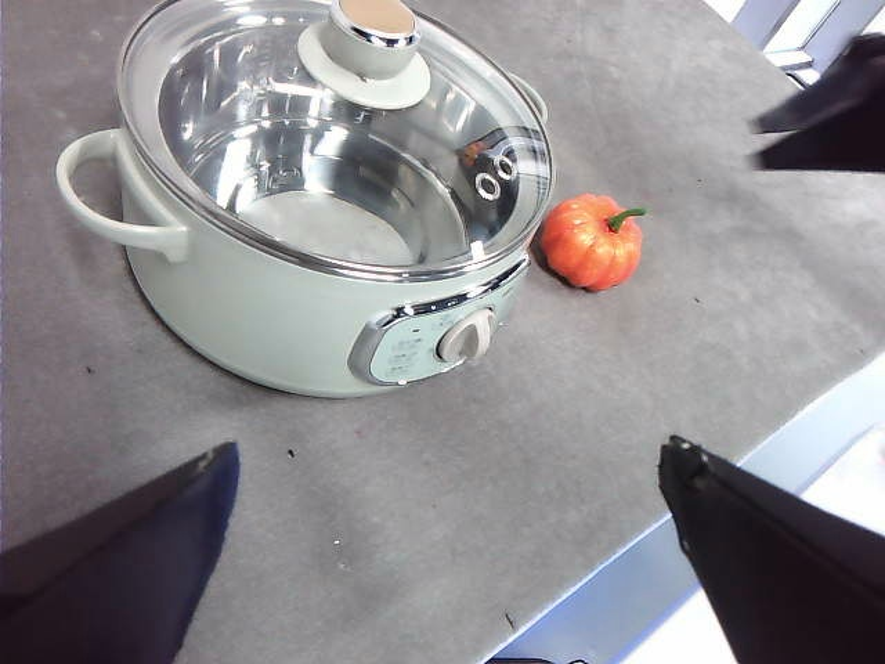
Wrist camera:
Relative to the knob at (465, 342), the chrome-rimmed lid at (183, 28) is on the left in the image.
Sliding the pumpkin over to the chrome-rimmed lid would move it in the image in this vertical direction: up.
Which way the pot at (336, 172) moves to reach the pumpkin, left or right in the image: right.
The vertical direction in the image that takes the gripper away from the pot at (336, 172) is down.
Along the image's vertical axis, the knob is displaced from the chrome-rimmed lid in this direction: down.
